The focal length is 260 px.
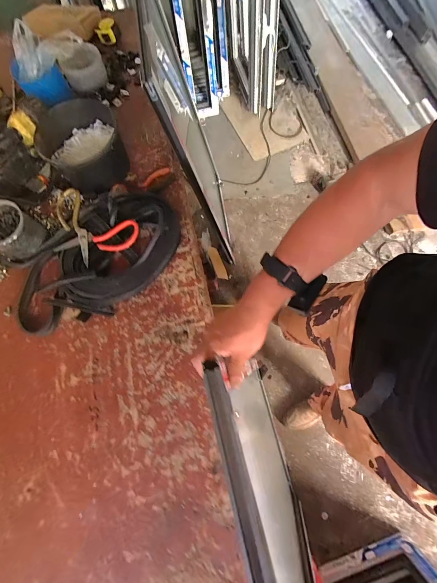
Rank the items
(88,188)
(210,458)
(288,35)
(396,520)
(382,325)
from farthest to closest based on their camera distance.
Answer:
(288,35) → (396,520) → (88,188) → (210,458) → (382,325)

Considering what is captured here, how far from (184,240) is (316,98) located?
4.799 ft

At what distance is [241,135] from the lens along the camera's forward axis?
1517 millimetres

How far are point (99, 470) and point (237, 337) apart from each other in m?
0.37

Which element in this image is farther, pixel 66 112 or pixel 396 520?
pixel 396 520

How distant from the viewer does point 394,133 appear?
1.41 m

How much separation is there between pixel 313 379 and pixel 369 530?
0.61m

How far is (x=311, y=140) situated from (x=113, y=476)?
1704mm

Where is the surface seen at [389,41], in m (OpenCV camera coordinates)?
(0.921, -1.347, 1.389)

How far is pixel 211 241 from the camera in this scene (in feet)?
4.19

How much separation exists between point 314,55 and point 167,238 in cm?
157.2

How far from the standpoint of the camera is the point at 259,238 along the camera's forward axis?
1390mm

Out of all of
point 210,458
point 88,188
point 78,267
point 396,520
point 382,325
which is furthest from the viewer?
point 396,520

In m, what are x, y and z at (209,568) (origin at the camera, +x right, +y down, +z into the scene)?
(-0.014, 0.454, 0.422)

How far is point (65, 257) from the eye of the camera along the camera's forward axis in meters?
0.55

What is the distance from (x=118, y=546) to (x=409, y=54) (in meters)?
2.25

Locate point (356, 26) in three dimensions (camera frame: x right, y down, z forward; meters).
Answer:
(0.748, -1.437, 1.395)

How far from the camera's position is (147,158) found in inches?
25.96

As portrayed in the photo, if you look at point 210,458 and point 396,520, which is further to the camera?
point 396,520

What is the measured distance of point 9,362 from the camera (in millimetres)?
527

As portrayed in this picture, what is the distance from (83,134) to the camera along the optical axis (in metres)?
0.61

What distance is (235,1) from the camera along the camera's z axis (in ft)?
4.52
